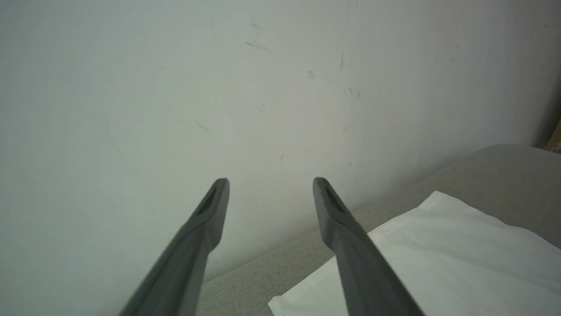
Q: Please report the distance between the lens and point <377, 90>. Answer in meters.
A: ~0.416 m.
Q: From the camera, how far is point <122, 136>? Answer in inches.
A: ~12.6 in.
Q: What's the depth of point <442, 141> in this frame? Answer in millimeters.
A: ~539 mm.
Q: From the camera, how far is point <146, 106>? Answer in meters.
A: ~0.314 m.
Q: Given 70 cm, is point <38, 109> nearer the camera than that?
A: Yes.
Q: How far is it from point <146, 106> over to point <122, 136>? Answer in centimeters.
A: ~5.9 cm.
